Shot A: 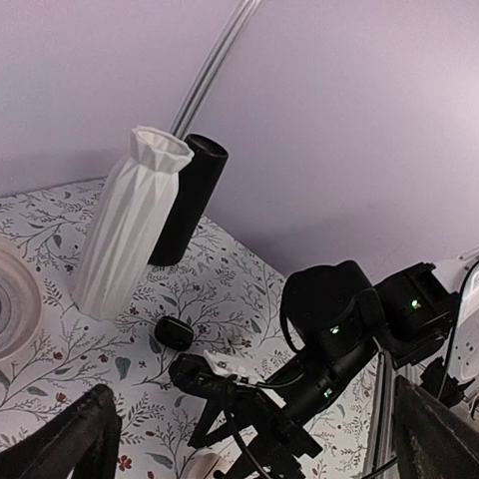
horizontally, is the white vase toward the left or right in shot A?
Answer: Left
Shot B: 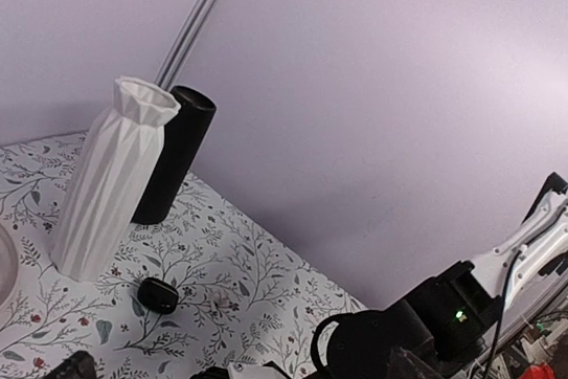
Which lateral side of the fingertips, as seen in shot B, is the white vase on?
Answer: Left
